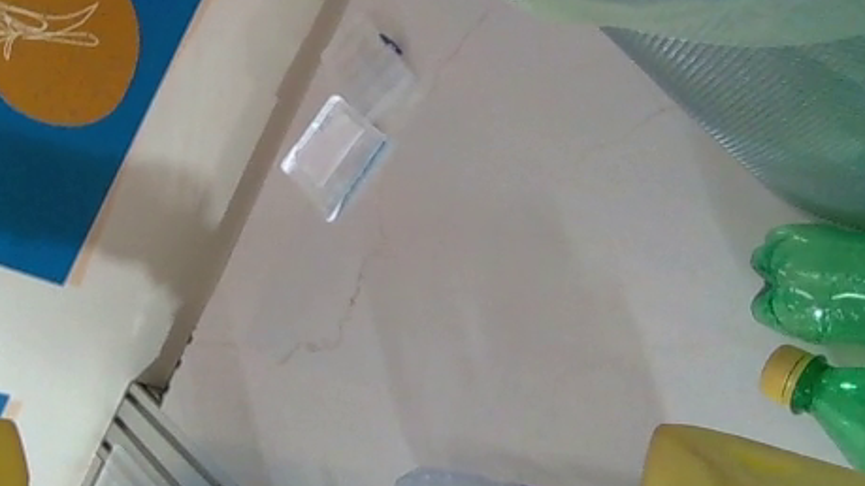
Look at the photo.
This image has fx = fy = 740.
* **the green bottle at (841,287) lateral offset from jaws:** right by 24.4 cm
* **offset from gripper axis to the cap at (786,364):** right by 22.6 cm and down by 16.7 cm
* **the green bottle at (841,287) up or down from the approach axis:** down
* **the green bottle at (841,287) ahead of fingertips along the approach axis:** 22.7 cm
